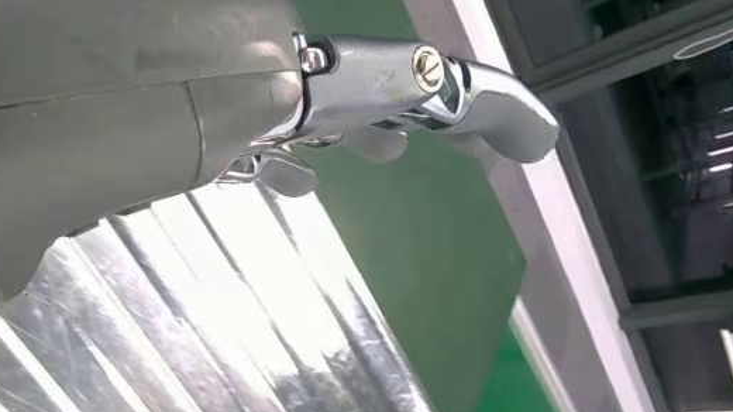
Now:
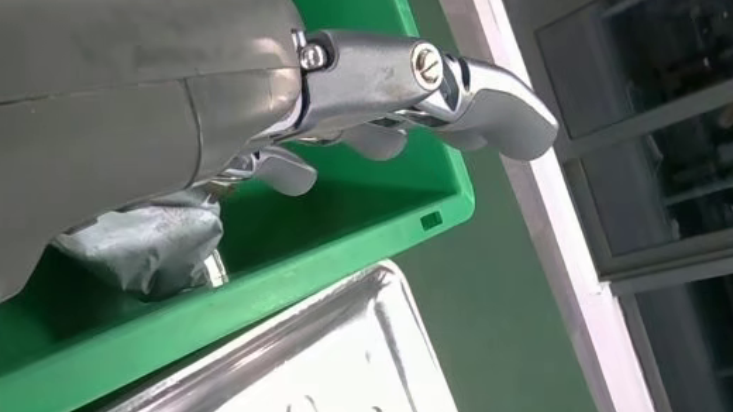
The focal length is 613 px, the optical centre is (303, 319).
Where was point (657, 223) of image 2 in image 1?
[578, 26]
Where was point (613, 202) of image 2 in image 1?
[533, 8]
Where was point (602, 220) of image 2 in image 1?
[523, 30]
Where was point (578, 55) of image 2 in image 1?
out of view
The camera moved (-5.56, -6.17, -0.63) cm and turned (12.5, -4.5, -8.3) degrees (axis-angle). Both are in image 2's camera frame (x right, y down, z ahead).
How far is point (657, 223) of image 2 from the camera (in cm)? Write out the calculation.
Match in image 1: (578, 26)
Lens distortion: small
With the camera's turn undone = (578, 26) rotated by (-12.5, 4.5, 8.3) degrees = (646, 212)
Shift in x = 646 - 657 = -11 px
Pixels from centre = 646 - 303 = 343 px
Depth = (focal length × move right - pixels from centre × move ahead) / shift = (613 × (-5.56) - 343 × (-0.63)) / (-11) = (-3408.28 - (-216.09)) / (-11) = -3192.19 / (-11) = 290.2 cm
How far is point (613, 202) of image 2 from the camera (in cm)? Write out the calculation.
Match in image 1: (533, 8)
Lens distortion: small
With the camera's turn undone = (533, 8) rotated by (-12.5, 4.5, 8.3) degrees = (602, 191)
Shift in x = 602 - 613 = -11 px
Pixels from centre = 602 - 303 = 299 px
Depth = (focal length × move right - pixels from centre × move ahead) / shift = (613 × (-5.56) - 299 × (-0.63)) / (-11) = (-3408.28 - (-188.37)) / (-11) = -3219.91 / (-11) = 292.7 cm
